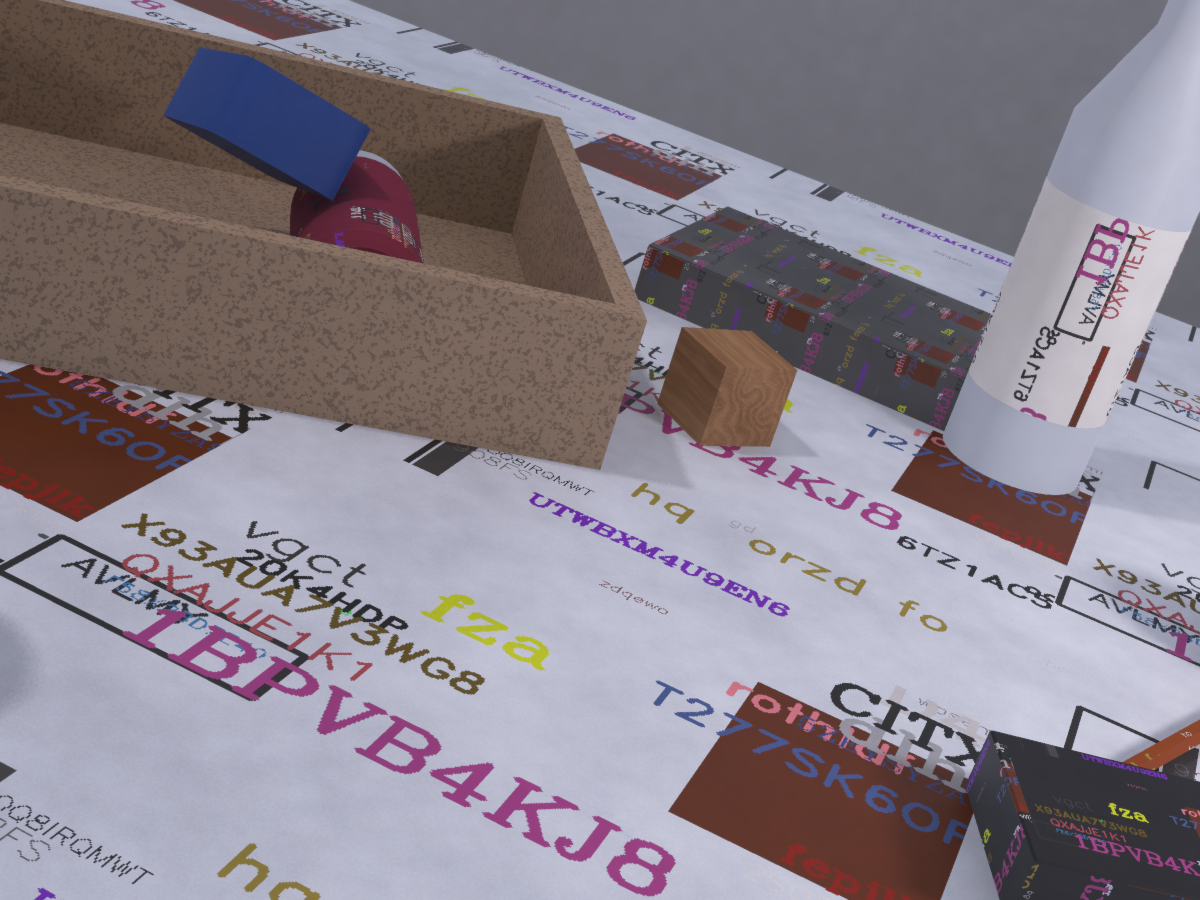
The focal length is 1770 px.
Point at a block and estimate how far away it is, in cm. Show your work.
Pixel: (726, 387)
Opposite edges: (668, 369), (783, 407)
Apparent size = √((783 - 668)² + (407 - 369)²) = 121 px
Real size ≈ 5.9 cm
Depth = focal length × real size / apparent size = 1770 × 5.9 / 121 = 86.3 cm
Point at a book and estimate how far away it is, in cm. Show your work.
Pixel: (818, 310)
Opposite edges: (651, 243), (967, 372)
Apparent size = √((967 - 651)² + (372 - 243)²) = 341 px
Real size ≈ 19.1 cm
Depth = focal length × real size / apparent size = 1770 × 19.1 / 341 = 99.1 cm
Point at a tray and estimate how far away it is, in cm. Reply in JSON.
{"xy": [267, 121], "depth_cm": 80.1}
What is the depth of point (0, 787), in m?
0.50
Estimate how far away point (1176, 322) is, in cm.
129.5
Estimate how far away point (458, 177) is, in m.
1.02
